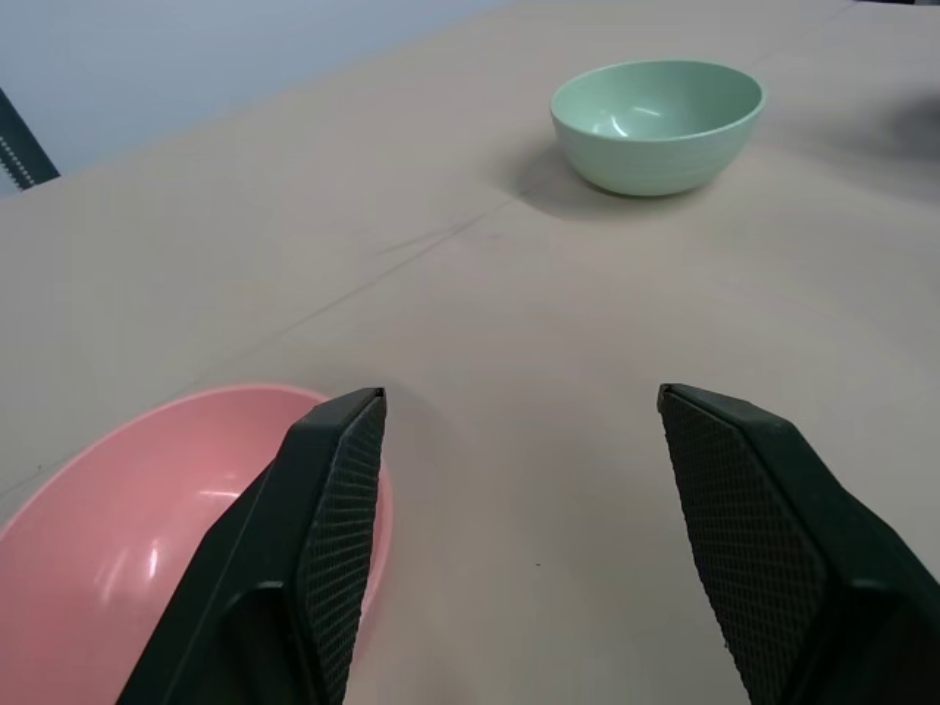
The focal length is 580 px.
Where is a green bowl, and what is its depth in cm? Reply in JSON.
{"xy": [648, 128], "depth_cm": 41.9}
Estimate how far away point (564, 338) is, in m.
0.296
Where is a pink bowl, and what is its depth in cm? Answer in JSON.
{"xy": [96, 551], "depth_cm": 22.0}
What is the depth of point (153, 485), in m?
0.236
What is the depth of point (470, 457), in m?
0.250
